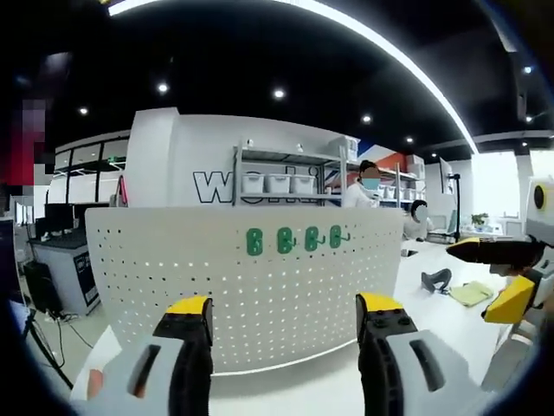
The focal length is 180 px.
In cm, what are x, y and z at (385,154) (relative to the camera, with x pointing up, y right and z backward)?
(140.0, 252.4, -376.6)

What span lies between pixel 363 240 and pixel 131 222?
44.5 cm

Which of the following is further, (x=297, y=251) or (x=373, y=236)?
(x=373, y=236)

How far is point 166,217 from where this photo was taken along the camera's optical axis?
23.9cm

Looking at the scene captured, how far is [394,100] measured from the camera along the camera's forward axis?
2244mm

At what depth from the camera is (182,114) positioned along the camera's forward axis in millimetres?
2286

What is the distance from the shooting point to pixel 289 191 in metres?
2.373

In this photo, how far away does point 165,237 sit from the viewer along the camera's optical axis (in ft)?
0.787

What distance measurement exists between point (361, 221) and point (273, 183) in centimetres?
193.1

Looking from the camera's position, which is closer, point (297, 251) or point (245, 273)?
point (245, 273)

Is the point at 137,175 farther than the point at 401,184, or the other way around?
the point at 401,184

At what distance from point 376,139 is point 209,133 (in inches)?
137.78

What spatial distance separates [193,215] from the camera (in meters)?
0.253

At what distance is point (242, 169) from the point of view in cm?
264.9

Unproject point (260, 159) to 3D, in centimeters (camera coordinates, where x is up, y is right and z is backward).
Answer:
(77.2, -30.6, -255.9)

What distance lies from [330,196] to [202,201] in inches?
72.20

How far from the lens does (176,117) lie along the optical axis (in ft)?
6.875
